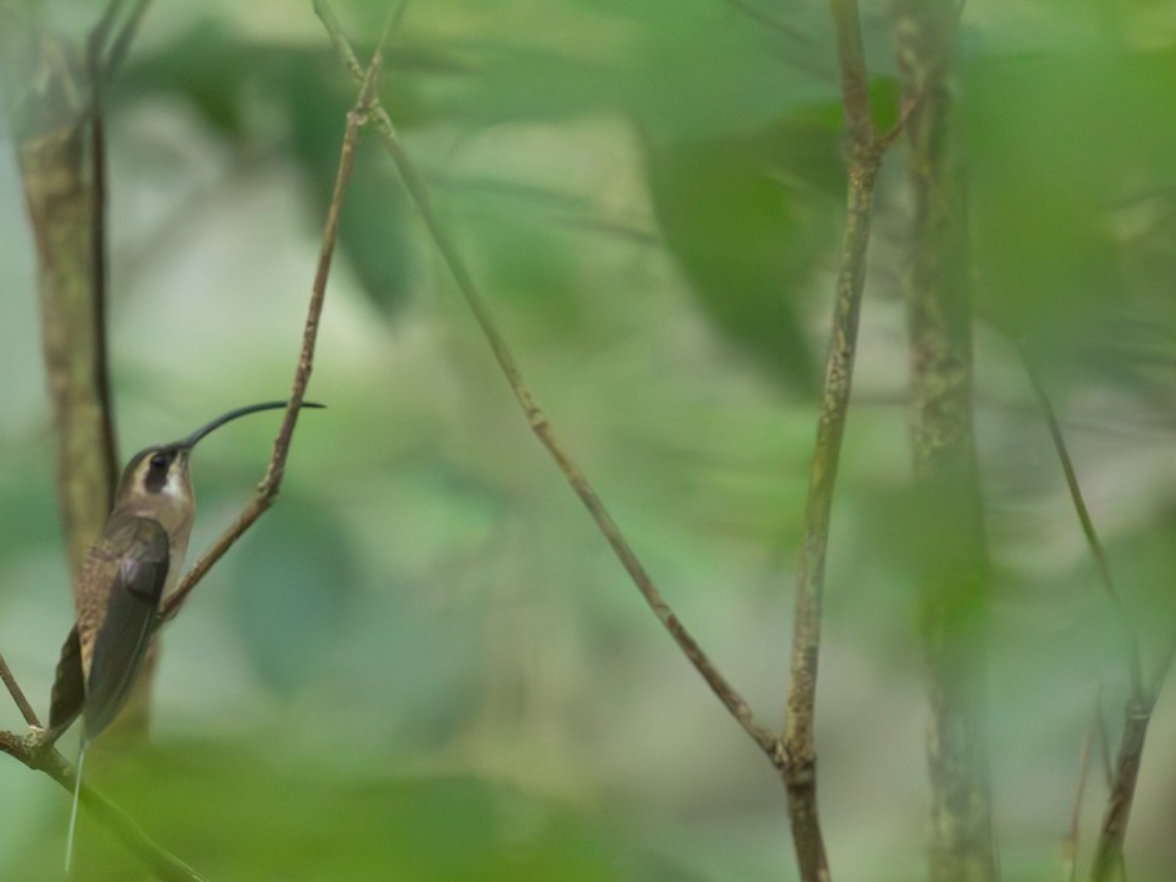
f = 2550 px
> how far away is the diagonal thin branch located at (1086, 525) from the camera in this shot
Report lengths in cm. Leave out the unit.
61.4
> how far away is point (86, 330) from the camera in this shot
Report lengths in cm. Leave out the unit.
80.4
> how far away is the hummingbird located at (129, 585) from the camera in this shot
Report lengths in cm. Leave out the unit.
72.5
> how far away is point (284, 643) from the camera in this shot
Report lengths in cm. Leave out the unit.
89.5
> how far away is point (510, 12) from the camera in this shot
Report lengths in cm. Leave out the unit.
79.0
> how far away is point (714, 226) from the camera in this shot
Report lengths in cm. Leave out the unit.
77.7
